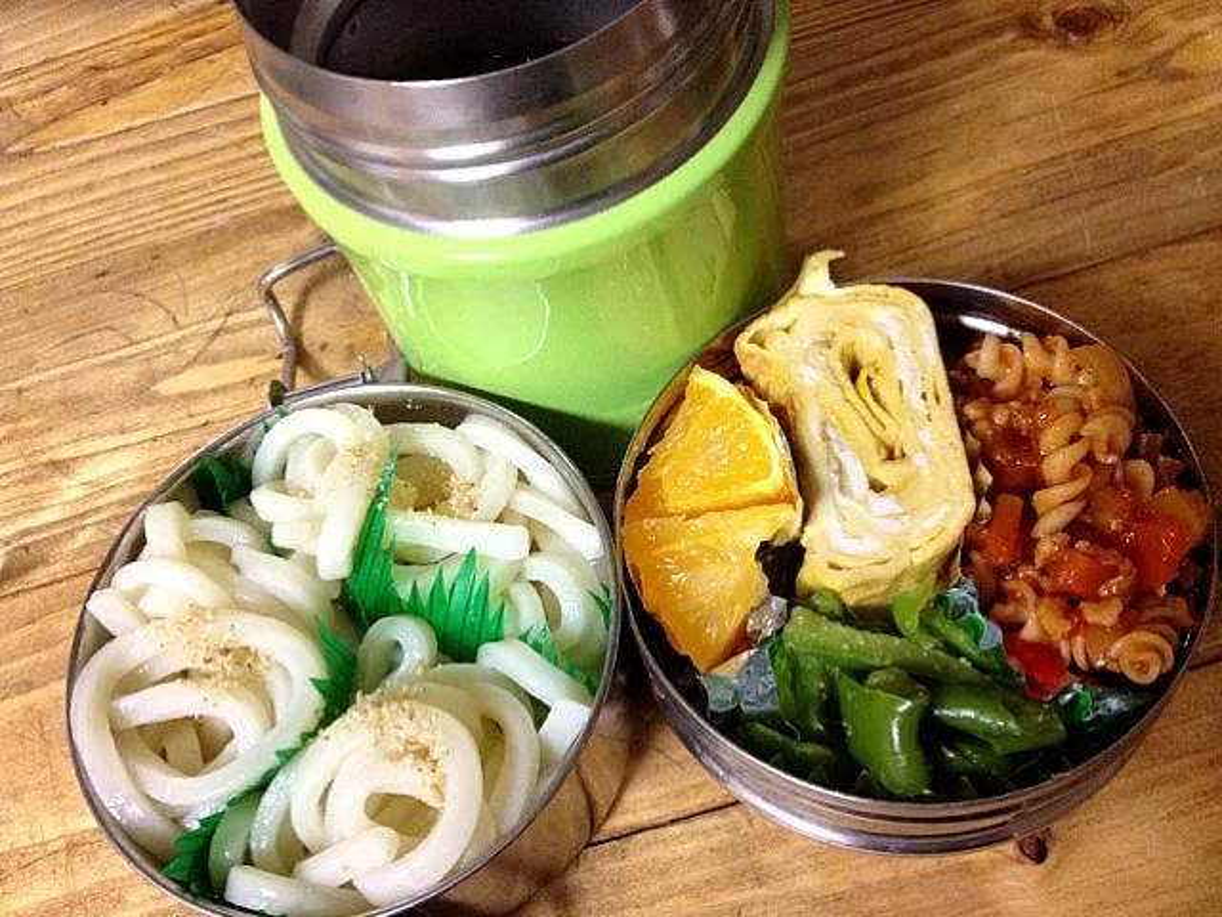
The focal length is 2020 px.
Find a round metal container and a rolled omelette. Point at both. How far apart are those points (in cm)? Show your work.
Round metal container: at (890, 814), depth ≈ 38.8 cm
Rolled omelette: at (865, 432), depth ≈ 42.3 cm
Difference in the image plane ≈ 7.4 cm
Depth difference = 42.3 - 38.8 = 3.5 cm
Total distance = √(difference in the image plane² + depth difference²) = √(7.4² + 3.5²) = 8.2 cm
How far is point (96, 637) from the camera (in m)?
0.437
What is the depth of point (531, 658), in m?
0.422
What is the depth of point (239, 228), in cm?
55.0
